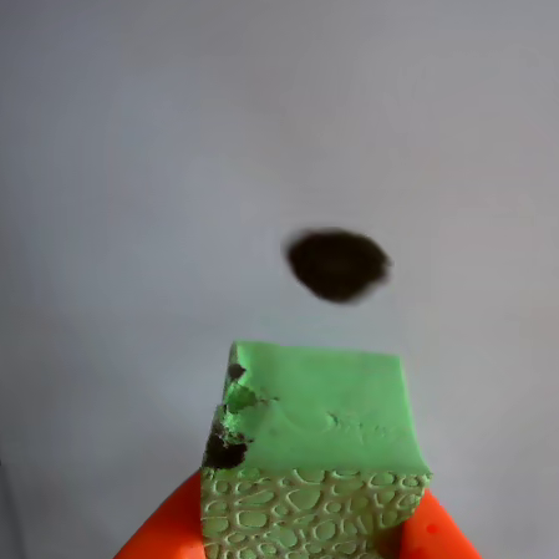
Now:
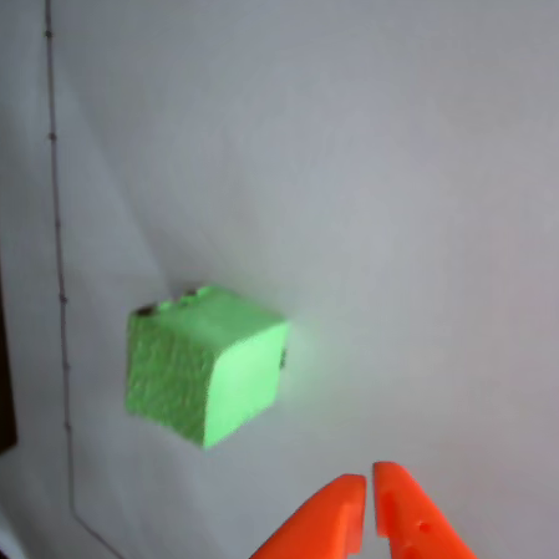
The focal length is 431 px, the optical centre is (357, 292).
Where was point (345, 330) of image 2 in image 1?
[491, 185]
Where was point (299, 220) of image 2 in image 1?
[414, 30]
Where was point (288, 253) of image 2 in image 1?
[392, 89]
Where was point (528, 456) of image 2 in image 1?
out of view
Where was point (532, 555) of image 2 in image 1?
out of view
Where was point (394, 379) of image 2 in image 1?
out of view
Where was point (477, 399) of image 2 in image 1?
out of view
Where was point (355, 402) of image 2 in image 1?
[498, 283]
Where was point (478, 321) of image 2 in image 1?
out of view
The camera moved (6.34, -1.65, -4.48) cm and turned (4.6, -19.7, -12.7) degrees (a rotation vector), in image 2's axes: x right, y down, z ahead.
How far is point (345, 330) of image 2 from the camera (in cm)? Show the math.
In image 1: (491, 185)
Lens distortion: small
Corrected for the turn = (491, 185) rotated by (-4.6, 19.7, 12.7) degrees = (699, 260)
Parallax in x = 699 - 345 = 354 px
Pixels from centre = 699 - 357 = 342 px
Depth = (focal length × move right - pixels from centre × move ahead) / parallax = (431 × 6.34 - 342 × (-4.48)) / 354 = (2732.54 - (-1532.16)) / 354 = 4264.7 / 354 = 12.0 cm
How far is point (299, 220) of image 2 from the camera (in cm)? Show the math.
In image 1: (414, 30)
Lens distortion: small
Corrected for the turn = (414, 30) rotated by (-4.6, 19.7, 12.7) degrees = (632, 81)
Parallax in x = 632 - 299 = 333 px
Pixels from centre = 632 - 357 = 275 px
Depth = (focal length × move right - pixels from centre × move ahead) / parallax = (431 × 6.34 - 275 × (-4.48)) / 333 = (2732.54 - (-1232)) / 333 = 3964.54 / 333 = 11.9 cm
